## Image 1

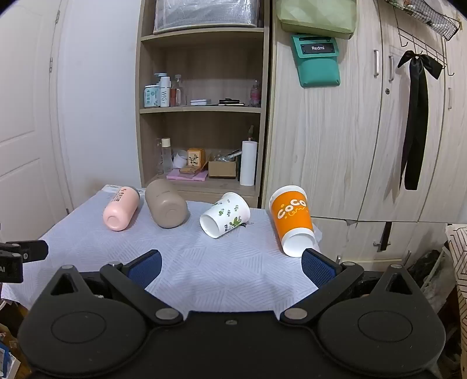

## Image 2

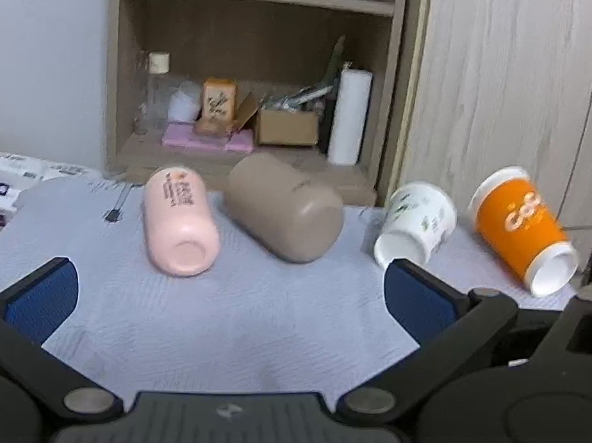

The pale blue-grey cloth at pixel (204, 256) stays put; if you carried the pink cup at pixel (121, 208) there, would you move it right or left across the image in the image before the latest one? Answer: Right.
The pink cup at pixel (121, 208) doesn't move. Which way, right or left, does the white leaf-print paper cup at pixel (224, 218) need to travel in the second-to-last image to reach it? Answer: Left.
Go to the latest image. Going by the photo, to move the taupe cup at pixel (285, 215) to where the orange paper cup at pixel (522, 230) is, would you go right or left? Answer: Right.
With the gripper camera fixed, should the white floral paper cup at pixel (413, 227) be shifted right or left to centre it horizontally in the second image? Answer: Left.
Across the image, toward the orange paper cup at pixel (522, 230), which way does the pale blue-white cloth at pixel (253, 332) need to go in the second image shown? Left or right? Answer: Right.
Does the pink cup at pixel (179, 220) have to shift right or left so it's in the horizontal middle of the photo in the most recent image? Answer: Right.
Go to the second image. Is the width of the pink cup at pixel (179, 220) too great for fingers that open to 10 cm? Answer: No.
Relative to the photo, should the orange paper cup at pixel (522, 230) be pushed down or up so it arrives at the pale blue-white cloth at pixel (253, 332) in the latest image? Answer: Down.
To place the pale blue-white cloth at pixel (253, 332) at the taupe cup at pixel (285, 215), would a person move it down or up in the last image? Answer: Up.
